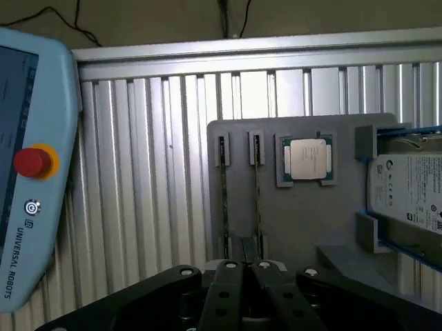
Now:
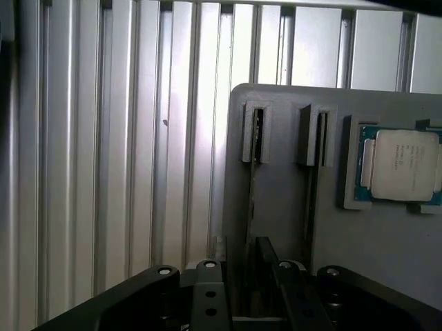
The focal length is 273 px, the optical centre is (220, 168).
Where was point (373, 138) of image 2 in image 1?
[289, 145]
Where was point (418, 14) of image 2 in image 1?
[311, 68]
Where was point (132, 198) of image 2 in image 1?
[156, 193]
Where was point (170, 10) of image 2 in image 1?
[167, 81]
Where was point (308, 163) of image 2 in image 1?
[251, 163]
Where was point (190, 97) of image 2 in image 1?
[183, 131]
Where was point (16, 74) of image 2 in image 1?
[81, 128]
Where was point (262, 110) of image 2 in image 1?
[222, 137]
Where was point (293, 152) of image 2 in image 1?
[246, 157]
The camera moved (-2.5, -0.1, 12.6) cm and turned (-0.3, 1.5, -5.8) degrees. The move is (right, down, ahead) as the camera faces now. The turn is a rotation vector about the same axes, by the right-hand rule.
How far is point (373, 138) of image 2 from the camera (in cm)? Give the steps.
Match in image 1: (289, 145)
Lens distortion: small
Without the rotation = (289, 145) rotated by (0.3, -1.5, 5.8) degrees = (284, 150)
Shift in x = 284 - 373 = -89 px
Pixels from centre = 284 - 220 = 64 px
Depth = (focal length * move right - pixels from centre * move ahead) / shift = (273 * (-2.5) - 64 * 12.6) / (-89) = (-682.5 - 806.4) / (-89) = -1488.9 / (-89) = 16.7 cm
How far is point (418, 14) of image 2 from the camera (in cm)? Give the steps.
Match in image 1: (311, 68)
Lens distortion: small
Without the rotation = (311, 68) rotated by (0.3, -1.5, 5.8) degrees = (313, 77)
Shift in x = 313 - 418 = -105 px
Pixels from centre = 313 - 220 = 93 px
Depth = (focal length * move right - pixels from centre * move ahead) / shift = (273 * (-2.5) - 93 * 12.6) / (-105) = (-682.5 - 1171.8) / (-105) = -1854.3 / (-105) = 17.7 cm
